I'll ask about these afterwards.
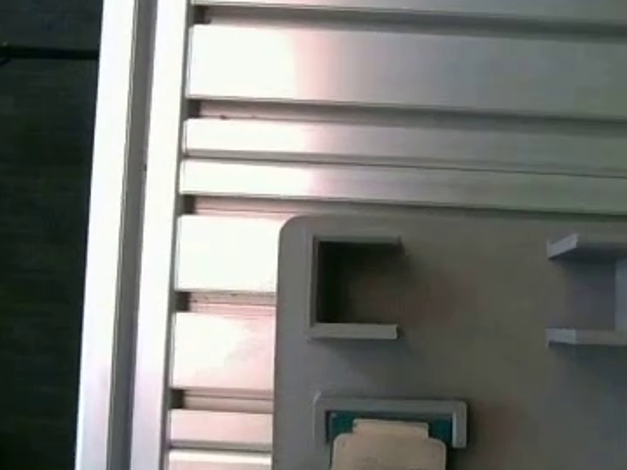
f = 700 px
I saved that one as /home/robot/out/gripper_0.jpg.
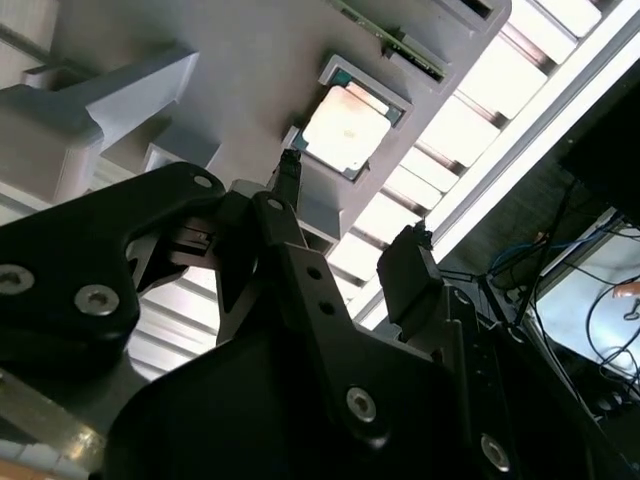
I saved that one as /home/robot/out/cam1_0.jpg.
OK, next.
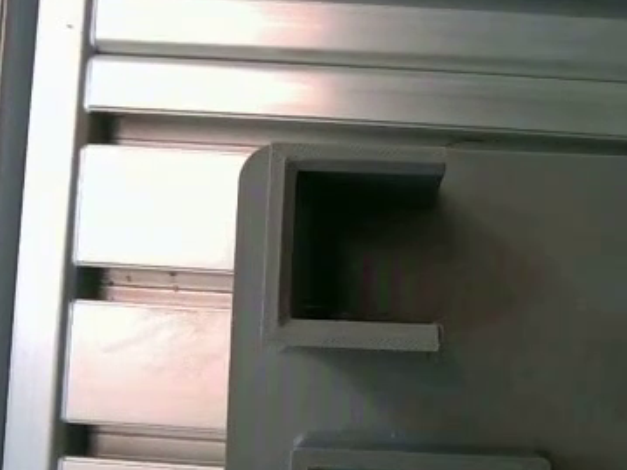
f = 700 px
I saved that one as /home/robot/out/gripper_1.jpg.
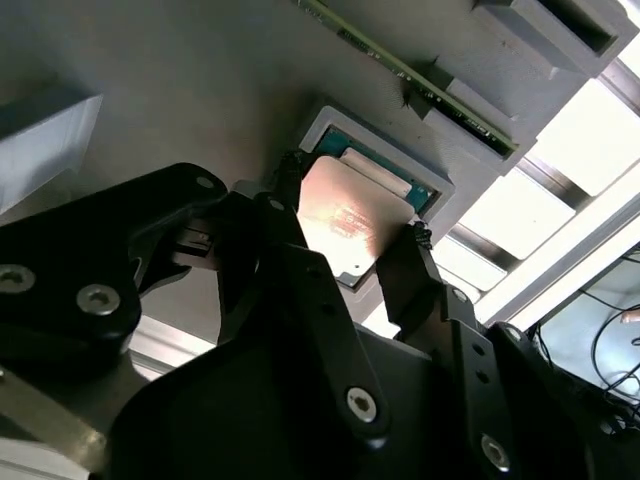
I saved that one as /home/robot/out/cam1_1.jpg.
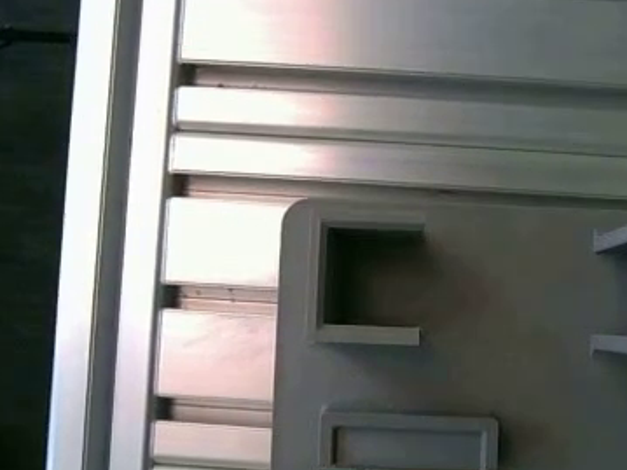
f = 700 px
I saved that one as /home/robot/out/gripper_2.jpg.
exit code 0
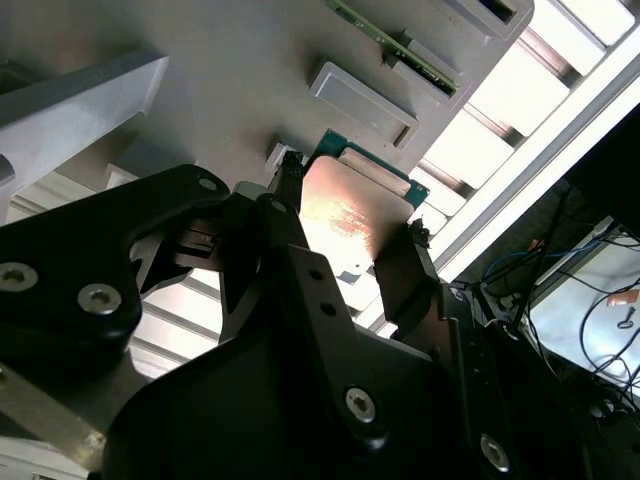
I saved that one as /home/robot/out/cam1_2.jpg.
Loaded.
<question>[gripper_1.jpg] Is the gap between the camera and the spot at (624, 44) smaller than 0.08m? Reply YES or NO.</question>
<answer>NO.</answer>
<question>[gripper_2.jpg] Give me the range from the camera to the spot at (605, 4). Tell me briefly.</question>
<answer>It's about 0.246m away.</answer>
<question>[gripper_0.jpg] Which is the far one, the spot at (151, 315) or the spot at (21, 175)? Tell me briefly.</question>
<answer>I'd go with the spot at (21, 175).</answer>
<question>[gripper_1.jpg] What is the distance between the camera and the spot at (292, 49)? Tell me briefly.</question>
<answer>Maybe 0.184m.</answer>
